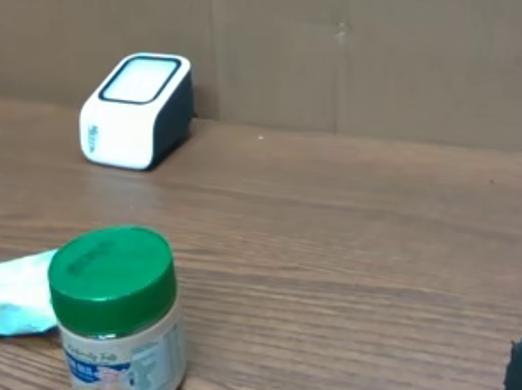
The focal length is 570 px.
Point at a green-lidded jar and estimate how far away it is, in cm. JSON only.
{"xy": [111, 273], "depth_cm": 29.2}
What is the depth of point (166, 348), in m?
0.30
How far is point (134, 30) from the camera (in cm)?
70.9
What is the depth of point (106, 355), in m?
0.29
